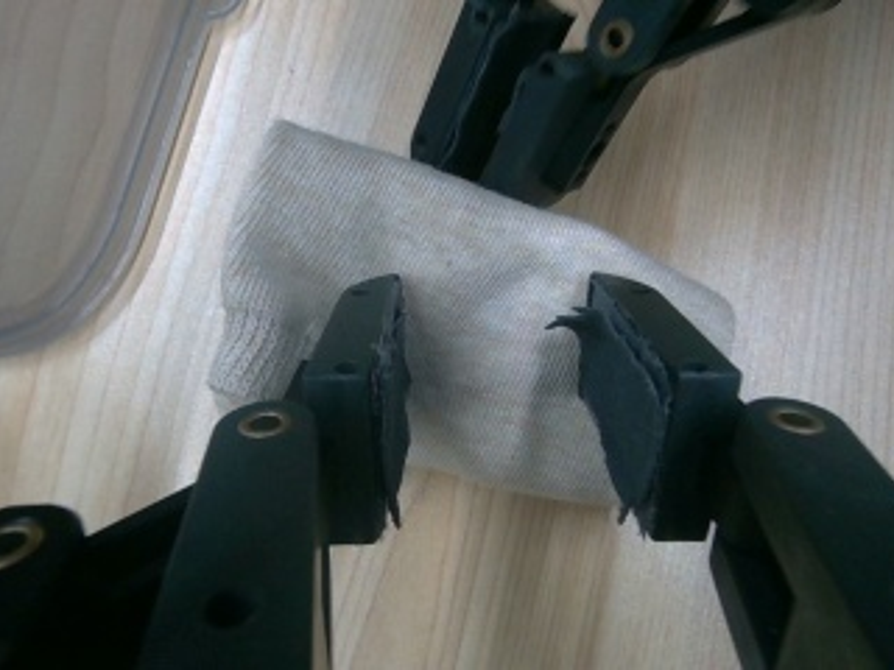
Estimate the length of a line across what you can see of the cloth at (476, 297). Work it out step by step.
True span ~ 4.8 cm
Edges: (421, 465), (510, 198)
Span in pixels = sqrt((510 - 421)**2 + (465 - 198)**2) = 281 px
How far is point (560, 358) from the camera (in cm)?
9.7
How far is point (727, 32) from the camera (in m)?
0.089
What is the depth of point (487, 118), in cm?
11.3
